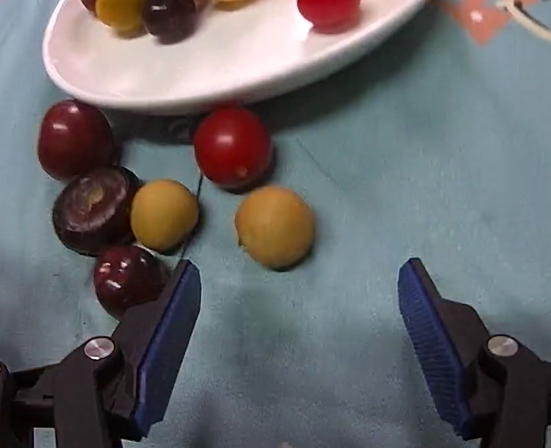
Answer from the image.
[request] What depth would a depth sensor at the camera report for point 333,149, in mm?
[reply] About 166 millimetres
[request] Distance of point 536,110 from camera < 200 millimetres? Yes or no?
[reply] Yes
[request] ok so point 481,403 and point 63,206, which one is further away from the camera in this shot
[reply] Point 63,206
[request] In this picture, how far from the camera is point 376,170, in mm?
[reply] About 157 millimetres
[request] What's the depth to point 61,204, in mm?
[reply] About 163 millimetres
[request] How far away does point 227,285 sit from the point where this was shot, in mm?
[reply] About 150 millimetres
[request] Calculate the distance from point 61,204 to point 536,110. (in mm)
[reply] About 214 millimetres
